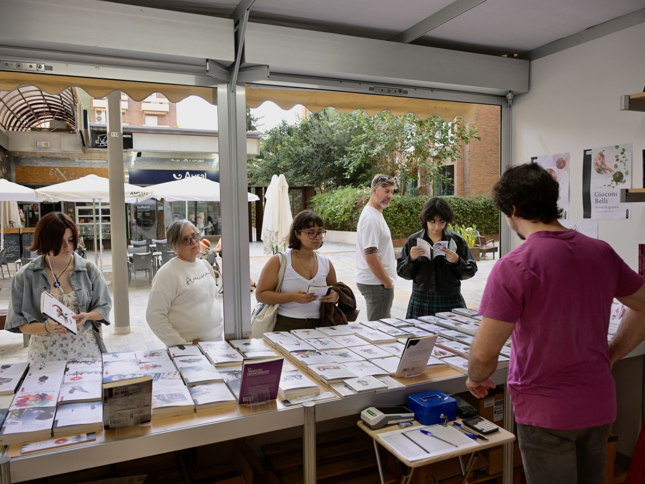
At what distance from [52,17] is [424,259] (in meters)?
2.79

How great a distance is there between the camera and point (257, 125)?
29383mm

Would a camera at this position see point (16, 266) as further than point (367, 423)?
Yes

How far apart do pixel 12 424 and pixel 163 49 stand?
6.71 feet

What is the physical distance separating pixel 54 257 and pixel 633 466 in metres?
3.82

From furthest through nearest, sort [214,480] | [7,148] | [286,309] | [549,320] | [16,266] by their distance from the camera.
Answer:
1. [16,266]
2. [7,148]
3. [286,309]
4. [214,480]
5. [549,320]

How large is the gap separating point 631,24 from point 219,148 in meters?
2.93

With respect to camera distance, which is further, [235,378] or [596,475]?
[235,378]

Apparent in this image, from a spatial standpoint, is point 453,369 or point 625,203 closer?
point 453,369

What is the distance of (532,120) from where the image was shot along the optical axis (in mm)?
3905

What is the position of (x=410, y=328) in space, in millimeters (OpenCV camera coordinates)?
(610, 593, 3140)

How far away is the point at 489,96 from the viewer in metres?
4.02

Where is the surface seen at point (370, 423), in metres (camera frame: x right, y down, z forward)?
(0.21, 0.78, 1.96)

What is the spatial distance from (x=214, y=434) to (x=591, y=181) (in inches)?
125

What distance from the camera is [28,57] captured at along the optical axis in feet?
8.36

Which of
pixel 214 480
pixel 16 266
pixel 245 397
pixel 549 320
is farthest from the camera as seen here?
pixel 16 266

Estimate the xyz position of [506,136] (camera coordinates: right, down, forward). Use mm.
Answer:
(1672, -962, 4150)

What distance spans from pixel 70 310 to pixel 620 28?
13.1 ft

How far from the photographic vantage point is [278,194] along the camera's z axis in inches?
343

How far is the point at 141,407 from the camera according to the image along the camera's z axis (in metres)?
1.75

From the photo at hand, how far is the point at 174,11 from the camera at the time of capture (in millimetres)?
2710

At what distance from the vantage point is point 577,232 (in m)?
1.55

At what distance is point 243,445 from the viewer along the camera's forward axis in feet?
8.07
